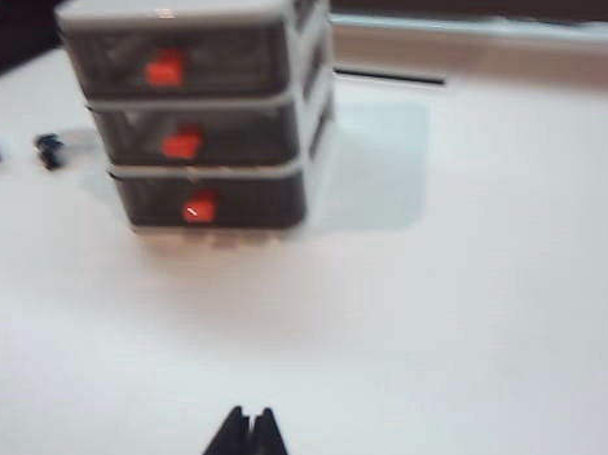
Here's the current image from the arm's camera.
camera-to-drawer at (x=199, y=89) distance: 13.3 inches.
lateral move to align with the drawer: Left: 2.3 inches.
